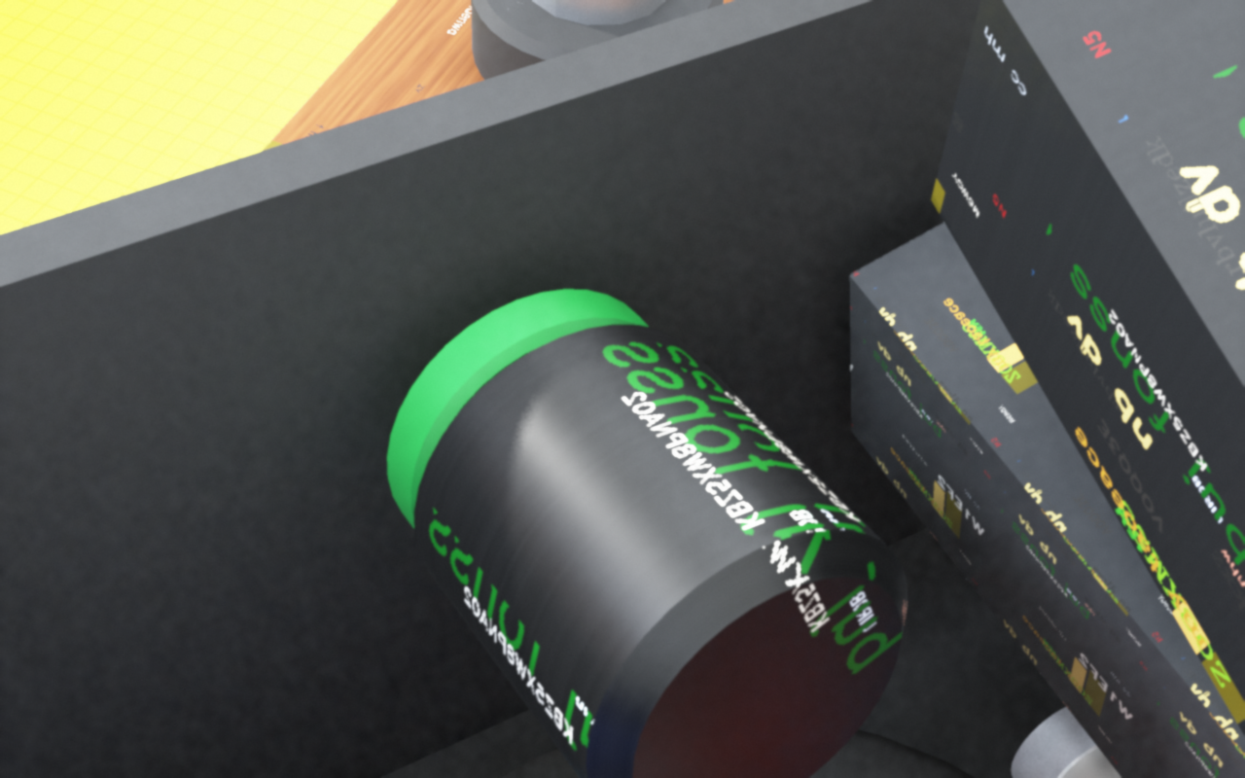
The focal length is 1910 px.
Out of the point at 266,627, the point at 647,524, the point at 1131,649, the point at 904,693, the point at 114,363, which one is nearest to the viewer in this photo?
the point at 647,524

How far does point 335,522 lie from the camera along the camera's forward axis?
43.7 centimetres

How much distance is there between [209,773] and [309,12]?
184.8 cm

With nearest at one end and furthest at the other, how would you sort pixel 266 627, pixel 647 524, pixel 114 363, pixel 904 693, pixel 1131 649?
pixel 647 524, pixel 114 363, pixel 1131 649, pixel 266 627, pixel 904 693

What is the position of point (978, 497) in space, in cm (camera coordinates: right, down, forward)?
(8.1, 2.5, 43.4)

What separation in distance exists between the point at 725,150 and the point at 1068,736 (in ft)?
0.576

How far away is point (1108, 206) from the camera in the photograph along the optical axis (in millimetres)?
313

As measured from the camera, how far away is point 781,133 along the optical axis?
16.72 inches

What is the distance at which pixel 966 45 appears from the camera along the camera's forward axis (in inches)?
17.22

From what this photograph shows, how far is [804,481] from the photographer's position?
1.147 feet

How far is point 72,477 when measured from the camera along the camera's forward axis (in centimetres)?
38.3

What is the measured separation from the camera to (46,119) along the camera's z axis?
2.081m

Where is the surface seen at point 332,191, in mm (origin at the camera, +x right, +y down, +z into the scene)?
(-56, -38, 367)

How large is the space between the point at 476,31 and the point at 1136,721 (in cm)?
40.7

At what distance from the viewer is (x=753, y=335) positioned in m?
0.472

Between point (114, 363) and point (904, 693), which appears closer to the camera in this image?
point (114, 363)

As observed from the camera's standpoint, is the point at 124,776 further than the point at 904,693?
No

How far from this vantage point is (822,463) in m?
0.531

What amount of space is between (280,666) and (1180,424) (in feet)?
0.770

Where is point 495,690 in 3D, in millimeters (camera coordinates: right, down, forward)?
(-35, 83, 524)

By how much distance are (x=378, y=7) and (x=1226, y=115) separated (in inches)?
79.15

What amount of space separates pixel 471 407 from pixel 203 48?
6.245 ft

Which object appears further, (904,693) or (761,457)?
(904,693)
